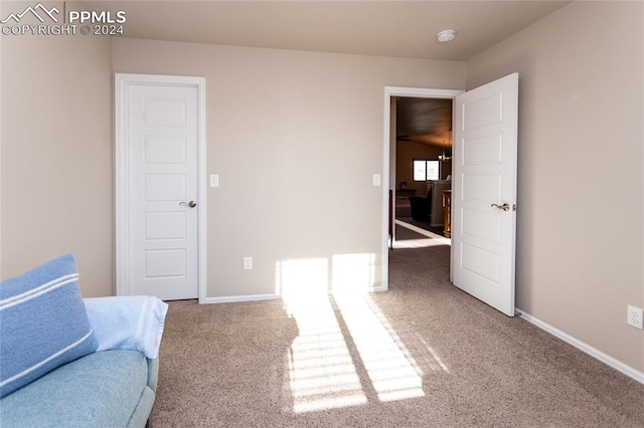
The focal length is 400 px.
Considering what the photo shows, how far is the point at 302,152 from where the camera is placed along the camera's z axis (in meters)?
3.77

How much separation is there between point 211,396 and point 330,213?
6.97 ft

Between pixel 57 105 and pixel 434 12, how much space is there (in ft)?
8.56

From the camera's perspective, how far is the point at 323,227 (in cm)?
386

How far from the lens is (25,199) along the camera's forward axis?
2.11 metres

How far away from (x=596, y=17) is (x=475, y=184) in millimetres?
1554

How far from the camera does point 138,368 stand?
1.55m

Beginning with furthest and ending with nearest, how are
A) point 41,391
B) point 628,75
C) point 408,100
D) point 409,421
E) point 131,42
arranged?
1. point 408,100
2. point 131,42
3. point 628,75
4. point 409,421
5. point 41,391

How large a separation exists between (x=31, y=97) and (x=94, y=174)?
3.16 ft

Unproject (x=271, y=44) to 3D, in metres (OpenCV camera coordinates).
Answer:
(-0.45, -1.51, 3.54)

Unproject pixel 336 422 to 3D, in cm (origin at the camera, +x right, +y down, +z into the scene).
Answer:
(7, 99, 188)

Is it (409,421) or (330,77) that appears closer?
(409,421)

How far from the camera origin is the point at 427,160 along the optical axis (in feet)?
54.2

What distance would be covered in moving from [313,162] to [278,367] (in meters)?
1.99

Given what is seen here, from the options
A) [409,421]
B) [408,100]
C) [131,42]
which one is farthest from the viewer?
[408,100]

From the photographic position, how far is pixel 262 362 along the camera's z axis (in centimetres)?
249

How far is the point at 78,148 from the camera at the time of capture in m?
2.76

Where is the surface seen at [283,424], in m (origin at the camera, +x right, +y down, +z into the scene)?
(-0.18, 0.99, 1.87)

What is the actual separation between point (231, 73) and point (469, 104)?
2.23m

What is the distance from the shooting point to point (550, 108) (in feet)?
9.66

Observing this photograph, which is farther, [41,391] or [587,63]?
[587,63]

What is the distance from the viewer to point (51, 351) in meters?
1.35

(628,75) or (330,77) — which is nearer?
(628,75)
